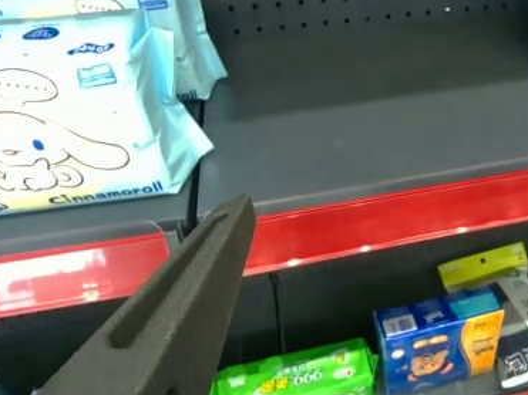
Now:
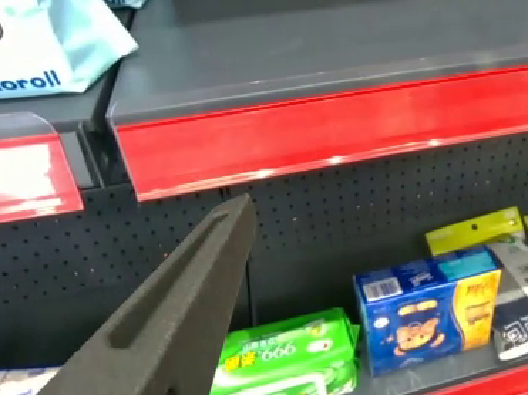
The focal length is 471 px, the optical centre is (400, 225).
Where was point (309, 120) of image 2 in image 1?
[351, 220]
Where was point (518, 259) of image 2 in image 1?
[522, 293]
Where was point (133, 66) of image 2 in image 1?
[210, 162]
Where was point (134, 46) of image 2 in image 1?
[211, 147]
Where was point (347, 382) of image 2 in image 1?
out of view
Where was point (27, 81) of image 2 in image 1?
[140, 189]
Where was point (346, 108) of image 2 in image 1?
[380, 211]
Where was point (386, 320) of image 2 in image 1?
[402, 352]
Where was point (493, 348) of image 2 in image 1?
[496, 376]
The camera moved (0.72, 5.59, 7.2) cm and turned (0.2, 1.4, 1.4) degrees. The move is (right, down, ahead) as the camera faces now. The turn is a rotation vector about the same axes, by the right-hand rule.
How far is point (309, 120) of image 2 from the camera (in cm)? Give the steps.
Match in image 1: (351, 220)
Lens distortion: small
Without the rotation = (351, 220) rotated by (-0.2, -1.4, -1.4) degrees = (339, 223)
Parallax in y = 223 - 120 = 103 px
Pixels from centre = 223 - 225 = -2 px
Depth = (focal length · move down - pixels from centre · move ahead) / parallax = (471 · 5.59 - (-2) · 7.2) / 103 = (2632.89 - (-14.4)) / 103 = 2647.29 / 103 = 25.7 cm
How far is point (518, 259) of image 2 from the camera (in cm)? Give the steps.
Match in image 1: (522, 293)
Lens distortion: small
Without the rotation = (522, 293) rotated by (-0.2, -1.4, -1.4) degrees = (511, 291)
Parallax in y = 291 - 259 = 32 px
Pixels from centre = 291 - 225 = 66 px
Depth = (focal length · move down - pixels from centre · move ahead) / parallax = (471 · 5.59 - 66 · 7.2) / 32 = (2632.89 - 475.2) / 32 = 2157.69 / 32 = 67.4 cm
